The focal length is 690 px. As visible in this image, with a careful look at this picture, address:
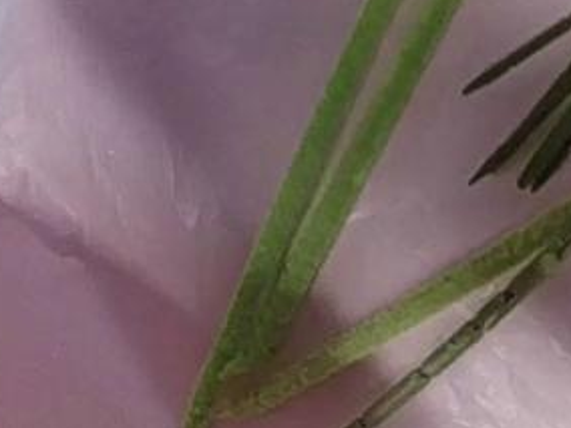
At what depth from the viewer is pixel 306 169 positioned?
0.182 meters

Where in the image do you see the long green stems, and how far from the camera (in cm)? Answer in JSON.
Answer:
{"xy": [374, 147], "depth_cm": 17.2}

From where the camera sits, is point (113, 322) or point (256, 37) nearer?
point (256, 37)

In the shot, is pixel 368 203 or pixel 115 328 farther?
pixel 115 328

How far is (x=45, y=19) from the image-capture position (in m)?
0.241

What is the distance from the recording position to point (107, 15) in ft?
0.732

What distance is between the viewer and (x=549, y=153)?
0.149 metres

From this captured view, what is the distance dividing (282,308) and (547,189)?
0.077 meters

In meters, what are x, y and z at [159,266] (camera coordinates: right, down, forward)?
(-0.038, 0.016, 0.210)

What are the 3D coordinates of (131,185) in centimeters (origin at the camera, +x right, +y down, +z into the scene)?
(-4.9, -0.9, 21.7)

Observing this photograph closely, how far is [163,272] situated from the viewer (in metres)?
0.209

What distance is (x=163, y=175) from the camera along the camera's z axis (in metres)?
0.209

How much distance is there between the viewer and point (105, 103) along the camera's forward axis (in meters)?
0.223

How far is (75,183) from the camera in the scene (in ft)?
0.757

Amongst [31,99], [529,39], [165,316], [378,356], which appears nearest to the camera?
[529,39]

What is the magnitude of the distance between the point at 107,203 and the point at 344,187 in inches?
3.40

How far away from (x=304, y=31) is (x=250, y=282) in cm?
7.0

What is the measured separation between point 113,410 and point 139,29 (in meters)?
0.119
